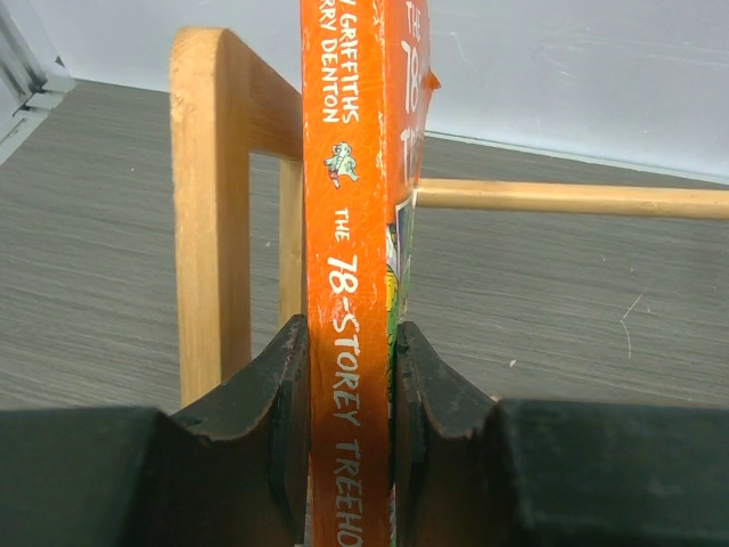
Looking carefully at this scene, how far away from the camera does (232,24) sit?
1.447 feet

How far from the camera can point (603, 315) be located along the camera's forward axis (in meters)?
0.351

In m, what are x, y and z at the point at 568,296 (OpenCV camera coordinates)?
(0.149, 0.017, 0.360)

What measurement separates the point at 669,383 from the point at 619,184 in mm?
182

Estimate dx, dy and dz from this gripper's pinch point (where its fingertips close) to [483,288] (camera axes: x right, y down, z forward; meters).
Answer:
(0.092, -0.007, 0.215)

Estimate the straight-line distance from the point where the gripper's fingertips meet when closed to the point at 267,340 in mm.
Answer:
205

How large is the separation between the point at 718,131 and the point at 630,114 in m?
0.073

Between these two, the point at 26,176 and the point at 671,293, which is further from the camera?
the point at 26,176

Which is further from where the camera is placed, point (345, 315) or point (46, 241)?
point (46, 241)

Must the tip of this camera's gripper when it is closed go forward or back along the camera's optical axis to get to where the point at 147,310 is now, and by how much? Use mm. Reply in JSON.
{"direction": "forward", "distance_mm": 205}

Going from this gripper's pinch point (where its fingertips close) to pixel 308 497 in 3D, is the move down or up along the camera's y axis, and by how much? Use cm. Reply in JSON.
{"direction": "down", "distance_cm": 3.9}

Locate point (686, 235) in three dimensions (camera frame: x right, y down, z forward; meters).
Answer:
(0.256, -0.030, 0.392)

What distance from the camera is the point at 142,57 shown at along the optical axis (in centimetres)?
49.3

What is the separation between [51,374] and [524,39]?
0.429 meters

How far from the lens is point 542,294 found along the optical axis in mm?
361

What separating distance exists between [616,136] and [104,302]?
44.9 centimetres

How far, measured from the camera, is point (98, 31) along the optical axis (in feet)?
1.572

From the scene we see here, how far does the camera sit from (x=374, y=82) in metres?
0.114

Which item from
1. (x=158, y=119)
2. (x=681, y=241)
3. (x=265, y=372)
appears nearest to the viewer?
(x=265, y=372)

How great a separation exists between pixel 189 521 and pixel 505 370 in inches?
11.98

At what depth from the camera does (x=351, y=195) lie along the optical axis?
4.66 inches

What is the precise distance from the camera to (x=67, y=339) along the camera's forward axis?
1.118 feet

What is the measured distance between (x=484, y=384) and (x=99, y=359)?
261mm

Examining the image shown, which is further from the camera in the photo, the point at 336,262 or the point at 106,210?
the point at 106,210

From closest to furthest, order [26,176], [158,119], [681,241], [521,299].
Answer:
[521,299] → [681,241] → [26,176] → [158,119]

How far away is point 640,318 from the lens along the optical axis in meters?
0.349

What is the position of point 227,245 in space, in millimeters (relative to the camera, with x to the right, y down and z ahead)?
(-37, -7, 132)
